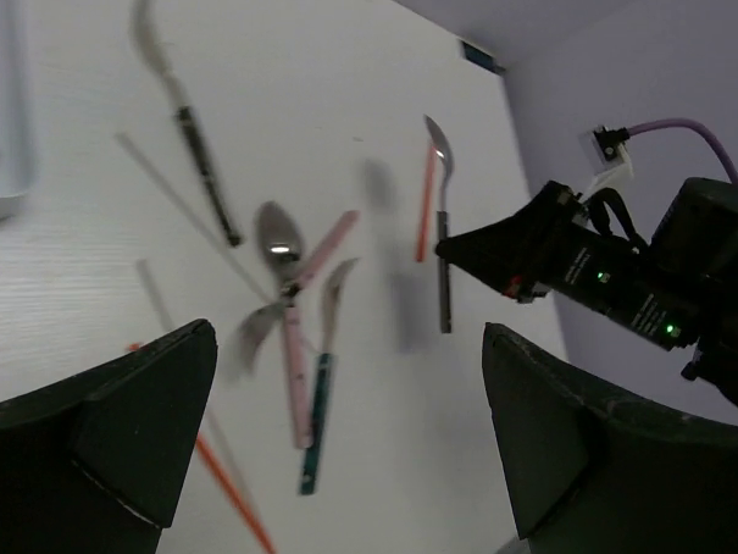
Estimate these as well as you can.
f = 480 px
straight-line distance the surface at 512,265 to the surface at 406,384	177 mm
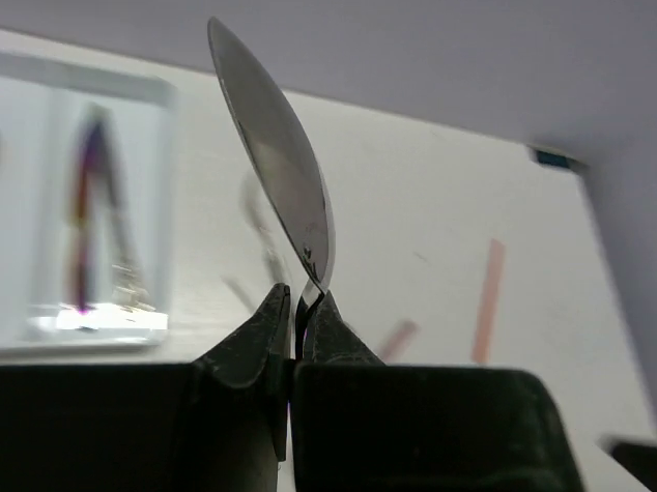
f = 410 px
straight-line distance the surface at 411,211 to the surface at 543,103	296 mm
